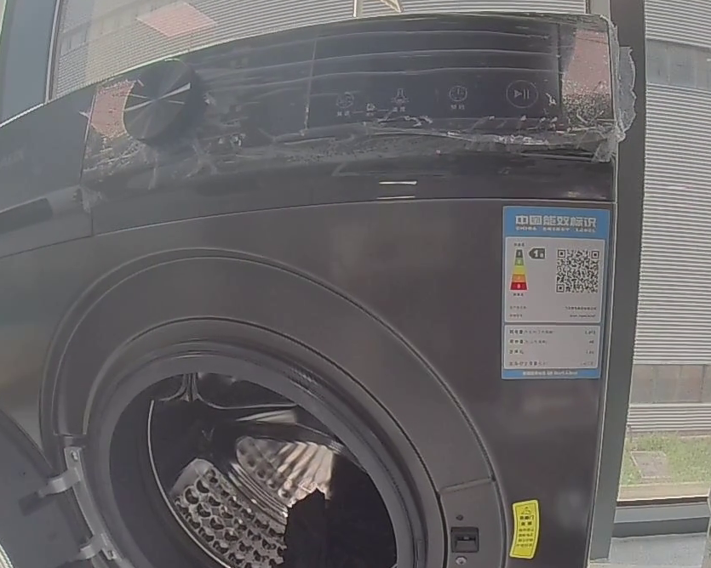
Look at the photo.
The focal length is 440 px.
Which is at less depth: pixel 467,392 or pixel 238,351? Answer in a sentence.
The closer one is pixel 467,392.

What's the distance between pixel 238,351 and pixel 467,392? Tell me briefly.
Roughly 0.170 meters in a straight line.

What's the depth of pixel 398,60 in this frame? Answer in a sentence.
Pixel 398,60 sits about 0.272 meters away.

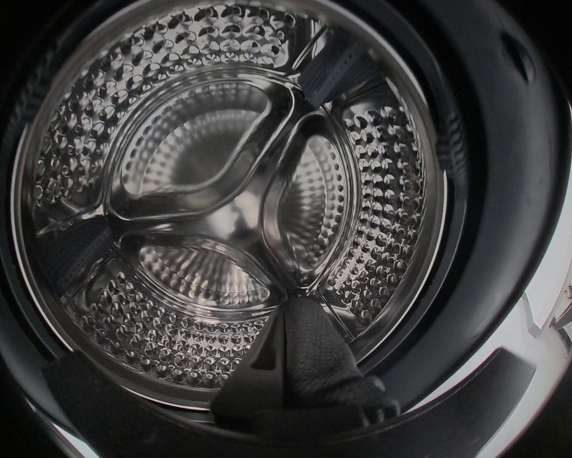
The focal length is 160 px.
Which is at less depth: pixel 212,164 or pixel 316,268? Answer in a sentence.
The closer one is pixel 212,164.

What's the distance between pixel 240,97 and pixel 171,124? Tell me briefly.
Roughly 0.125 meters in a straight line.

What's the depth of pixel 289,112 in this frame? Answer in a sentence.
Pixel 289,112 sits about 0.226 meters away.

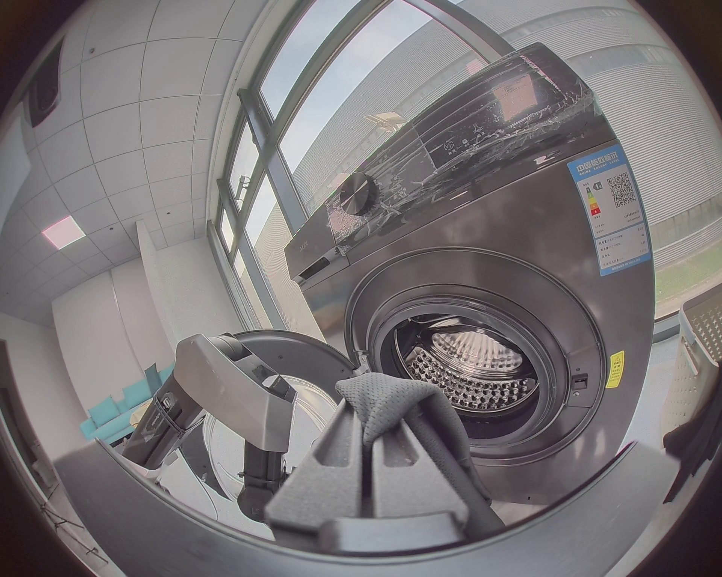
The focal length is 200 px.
Which is at less depth: pixel 225,133 or pixel 519,407? Answer in a sentence.
The closer one is pixel 519,407.

What's the distance between pixel 404,237 and pixel 228,327? Tell me briefly.
Roughly 3.977 meters in a straight line.

What's the depth of pixel 228,327 in this frame? Answer in a sentence.
Pixel 228,327 sits about 3.194 meters away.

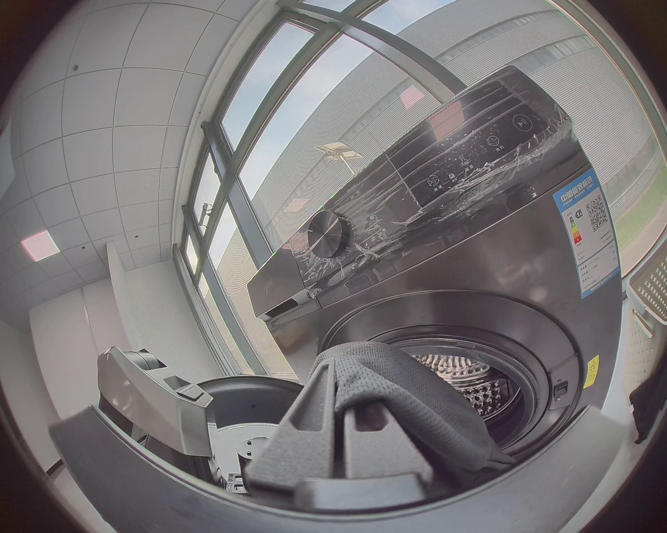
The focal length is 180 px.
Which is at less depth: pixel 322,145 or pixel 208,202? Answer in a sentence.
The closer one is pixel 322,145.

What's the distance between pixel 477,150 and pixel 423,205? Tell me briefly.
Roughly 0.074 meters in a straight line.

What's the depth of pixel 490,245 in this frame? Answer in a sentence.
Pixel 490,245 sits about 0.135 meters away.

